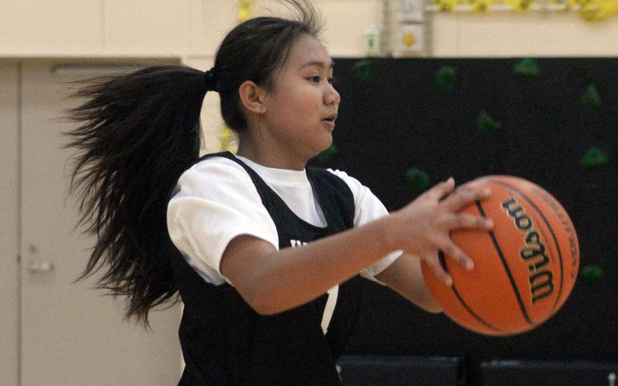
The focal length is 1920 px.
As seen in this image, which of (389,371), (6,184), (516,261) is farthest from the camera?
(6,184)

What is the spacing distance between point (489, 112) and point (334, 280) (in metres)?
6.69

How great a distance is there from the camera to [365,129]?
10.1 meters

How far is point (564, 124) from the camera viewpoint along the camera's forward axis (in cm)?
985

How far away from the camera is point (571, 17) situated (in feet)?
32.2

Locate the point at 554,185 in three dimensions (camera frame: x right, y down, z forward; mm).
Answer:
(1268, -38, 9894)

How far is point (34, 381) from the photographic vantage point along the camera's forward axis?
10996mm

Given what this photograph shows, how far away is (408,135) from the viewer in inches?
396

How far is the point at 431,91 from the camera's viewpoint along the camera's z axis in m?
9.98

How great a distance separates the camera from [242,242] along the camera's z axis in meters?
3.55

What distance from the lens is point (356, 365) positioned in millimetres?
9419

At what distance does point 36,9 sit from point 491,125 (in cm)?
256

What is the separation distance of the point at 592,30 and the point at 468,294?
6385mm

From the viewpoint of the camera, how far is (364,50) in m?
10.1

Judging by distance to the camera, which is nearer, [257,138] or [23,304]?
[257,138]

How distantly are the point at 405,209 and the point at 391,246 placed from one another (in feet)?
0.26

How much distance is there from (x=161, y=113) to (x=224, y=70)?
0.33 meters

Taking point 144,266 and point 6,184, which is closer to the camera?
point 144,266

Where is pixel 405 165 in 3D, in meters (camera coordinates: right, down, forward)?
(0.51, -0.14, 10.09)

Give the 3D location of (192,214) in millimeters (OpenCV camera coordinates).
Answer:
(-228, 43, 3749)

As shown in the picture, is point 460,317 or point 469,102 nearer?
point 460,317

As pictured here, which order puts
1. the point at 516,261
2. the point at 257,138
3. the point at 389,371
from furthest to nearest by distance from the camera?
the point at 389,371, the point at 257,138, the point at 516,261

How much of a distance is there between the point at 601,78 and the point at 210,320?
6.06 meters
